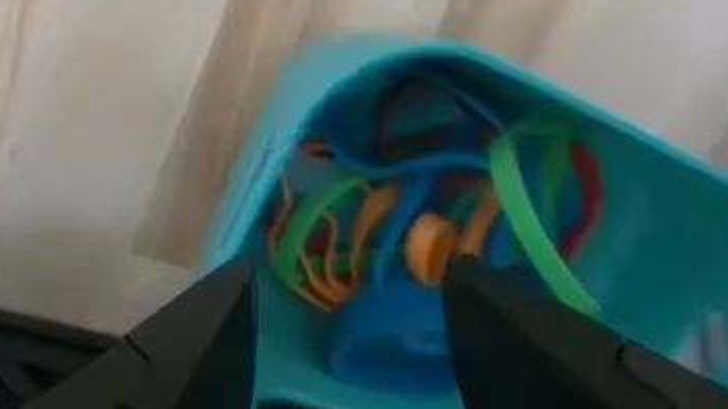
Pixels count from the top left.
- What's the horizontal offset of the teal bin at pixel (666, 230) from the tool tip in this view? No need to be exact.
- Roughly 10 cm to the right for the teal bin at pixel (666, 230).
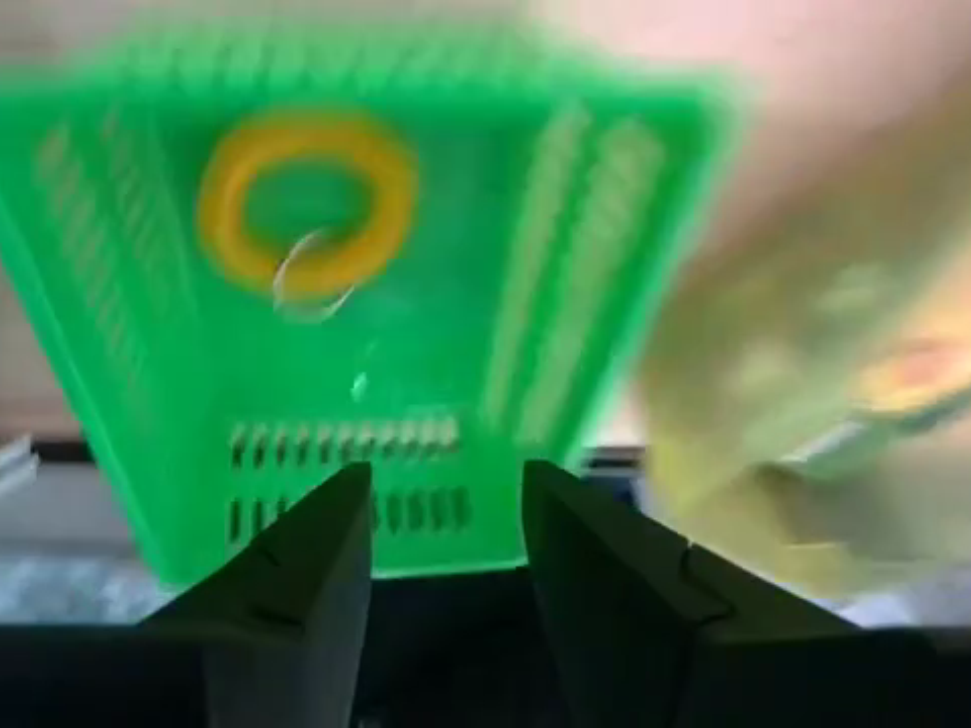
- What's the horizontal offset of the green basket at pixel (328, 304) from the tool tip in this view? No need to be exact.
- Roughly 3 cm to the left for the green basket at pixel (328, 304).
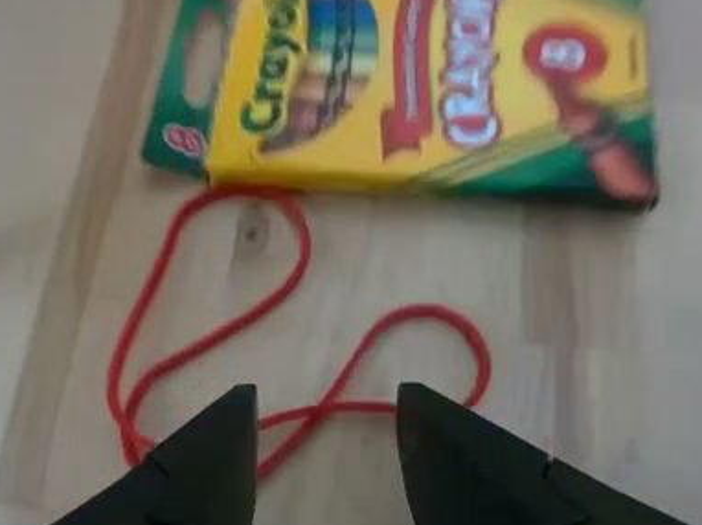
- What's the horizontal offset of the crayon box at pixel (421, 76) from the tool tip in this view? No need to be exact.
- Roughly 2 cm to the right for the crayon box at pixel (421, 76).
